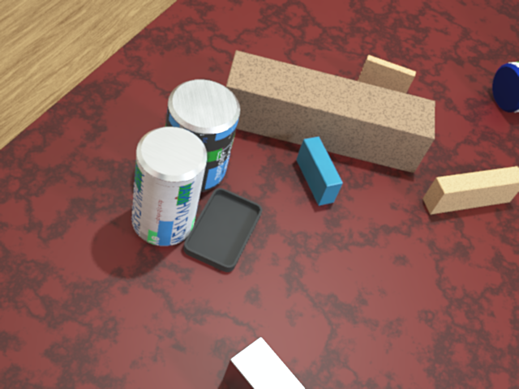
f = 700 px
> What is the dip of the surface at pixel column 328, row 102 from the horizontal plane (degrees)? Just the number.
0
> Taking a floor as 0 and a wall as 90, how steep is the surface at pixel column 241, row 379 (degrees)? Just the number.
89
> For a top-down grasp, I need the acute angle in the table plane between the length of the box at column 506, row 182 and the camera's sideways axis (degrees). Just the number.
16
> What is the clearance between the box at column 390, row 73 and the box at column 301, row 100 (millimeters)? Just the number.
58
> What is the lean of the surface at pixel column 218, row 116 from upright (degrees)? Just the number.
90
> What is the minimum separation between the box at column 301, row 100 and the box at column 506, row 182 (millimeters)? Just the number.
38
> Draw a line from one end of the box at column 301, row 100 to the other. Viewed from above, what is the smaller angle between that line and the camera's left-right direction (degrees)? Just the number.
9
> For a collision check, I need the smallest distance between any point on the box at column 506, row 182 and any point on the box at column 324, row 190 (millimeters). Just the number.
113
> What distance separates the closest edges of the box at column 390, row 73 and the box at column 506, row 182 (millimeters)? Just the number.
155
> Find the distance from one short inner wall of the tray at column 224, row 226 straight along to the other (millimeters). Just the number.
86
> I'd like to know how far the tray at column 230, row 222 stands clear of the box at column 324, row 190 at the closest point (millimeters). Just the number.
70
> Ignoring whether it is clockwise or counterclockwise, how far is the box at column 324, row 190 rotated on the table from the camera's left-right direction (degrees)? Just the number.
69
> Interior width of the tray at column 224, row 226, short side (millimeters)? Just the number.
54
